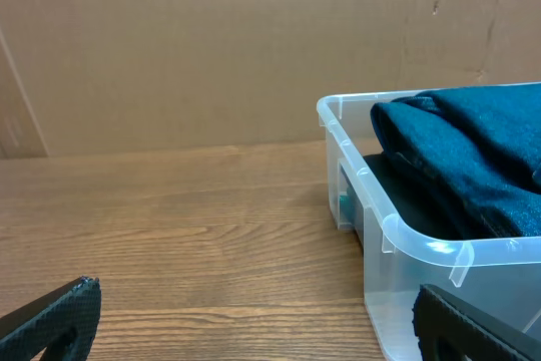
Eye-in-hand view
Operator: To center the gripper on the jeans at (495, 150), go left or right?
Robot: Right.
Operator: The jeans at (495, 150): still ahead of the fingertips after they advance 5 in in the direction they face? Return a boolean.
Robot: True
